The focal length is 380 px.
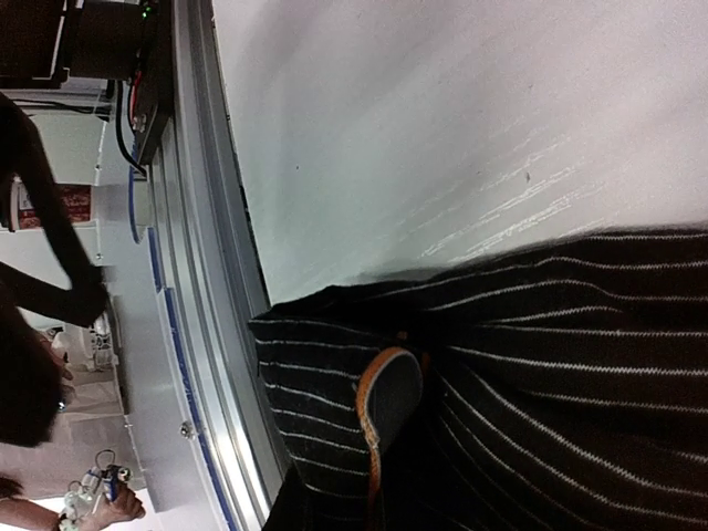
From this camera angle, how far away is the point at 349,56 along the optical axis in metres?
0.101

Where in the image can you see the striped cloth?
[553,365]

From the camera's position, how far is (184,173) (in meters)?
0.181

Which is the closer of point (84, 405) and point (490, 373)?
point (490, 373)

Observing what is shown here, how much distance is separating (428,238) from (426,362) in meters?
0.028

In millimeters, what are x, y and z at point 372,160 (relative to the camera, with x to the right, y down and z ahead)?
(7, -28, 98)

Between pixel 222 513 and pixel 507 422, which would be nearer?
pixel 507 422

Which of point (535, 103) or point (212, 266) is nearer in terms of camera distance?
point (535, 103)

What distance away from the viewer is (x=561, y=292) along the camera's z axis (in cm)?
6.1

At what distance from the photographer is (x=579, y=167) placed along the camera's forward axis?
0.058m

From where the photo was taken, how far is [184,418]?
199 millimetres

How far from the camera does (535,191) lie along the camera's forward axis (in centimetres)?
6.6

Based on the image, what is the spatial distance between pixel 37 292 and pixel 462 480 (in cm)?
13.9

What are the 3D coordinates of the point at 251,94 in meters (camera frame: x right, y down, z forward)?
(-0.040, -0.072, 0.146)

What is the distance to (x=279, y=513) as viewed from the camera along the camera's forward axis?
0.062 metres

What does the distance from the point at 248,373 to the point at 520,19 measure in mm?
157

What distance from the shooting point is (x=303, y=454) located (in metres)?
0.074

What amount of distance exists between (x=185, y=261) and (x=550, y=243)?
6.60 inches
